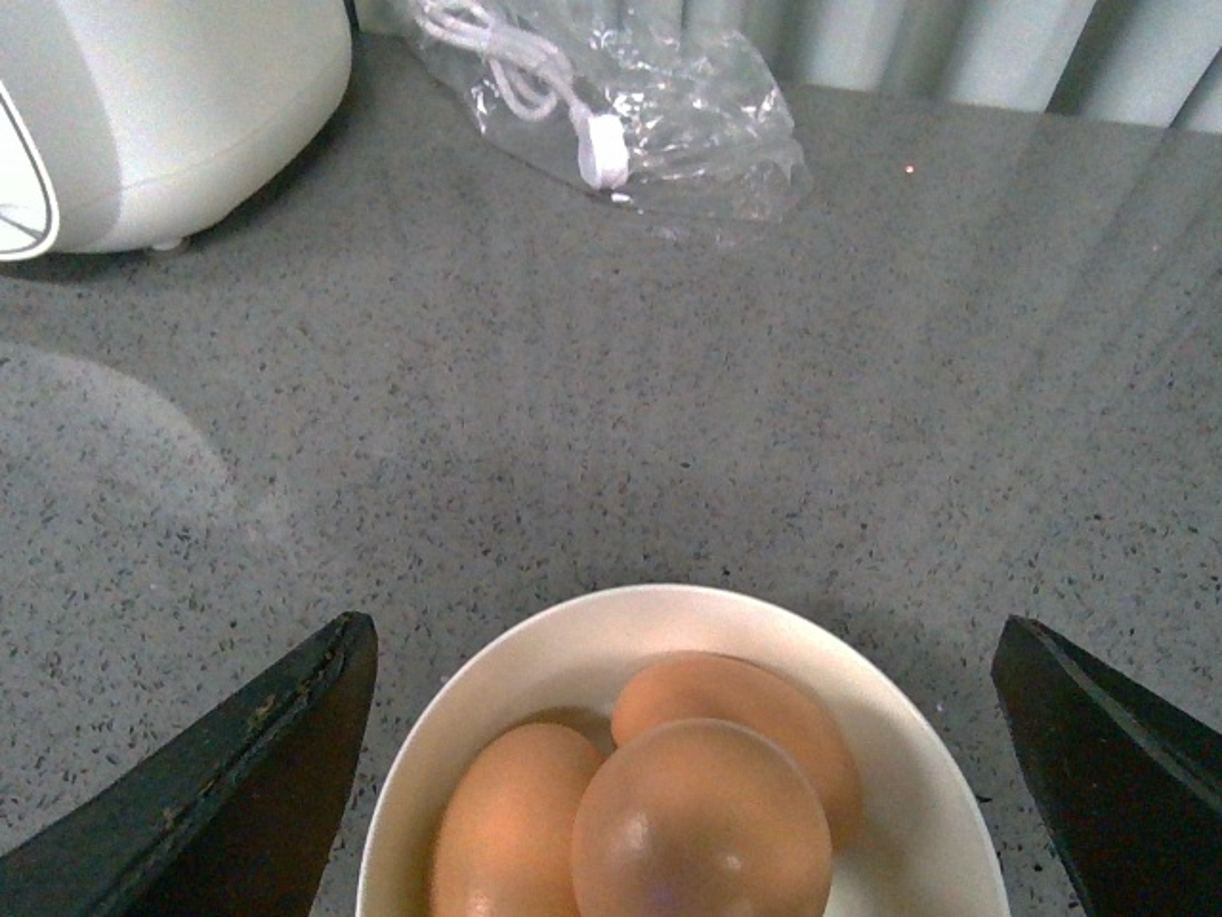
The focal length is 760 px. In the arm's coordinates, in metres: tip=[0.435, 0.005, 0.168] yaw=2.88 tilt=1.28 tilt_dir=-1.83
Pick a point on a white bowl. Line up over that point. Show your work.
White bowl: pixel (923, 860)
Where the gripper would land: (661, 726)
Offset right in the picture ≈ 0.055 m
Offset up in the picture ≈ -0.005 m
Picture right, in the arm's axes = (cos(yaw), sin(yaw)) = (cos(2.88), sin(2.88)) = (-0.966, 0.259)
Picture up, in the arm's axes = (-sin(yaw), cos(yaw)) = (-0.259, -0.966)
Move = offset right · picture right + offset up · picture up = 0.055 · (-0.966, 0.259) + (-0.005) · (-0.259, -0.966) = (-0.052, 0.019) m
Target = tip + move = (0.435, 0.005) + (-0.052, 0.019) = (0.383, 0.024) m
Distance to move = √((-0.052)² + 0.019²) = 0.055 m
Lined up already (within 0.02 m)? 0.055 ≥ 0.02, so no
